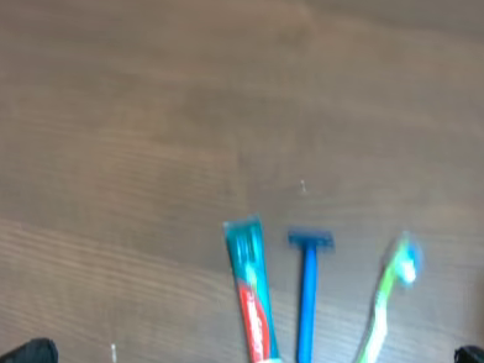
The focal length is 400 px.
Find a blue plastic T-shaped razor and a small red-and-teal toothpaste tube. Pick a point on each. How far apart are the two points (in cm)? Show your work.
Blue plastic T-shaped razor: at (312, 240), depth ≈ 35.2 cm
Small red-and-teal toothpaste tube: at (241, 230), depth ≈ 34.7 cm
Difference in the image plane ≈ 6.3 cm
Depth difference = 35.2 - 34.7 = 0.5 cm
Distance = √(difference in the image plane² + depth difference²) = √(6.3² + 0.5²) = 6.3 cm
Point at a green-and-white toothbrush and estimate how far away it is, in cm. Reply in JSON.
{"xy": [403, 267], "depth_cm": 34.3}
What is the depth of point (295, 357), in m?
0.31
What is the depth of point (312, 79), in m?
0.45
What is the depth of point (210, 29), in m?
0.47
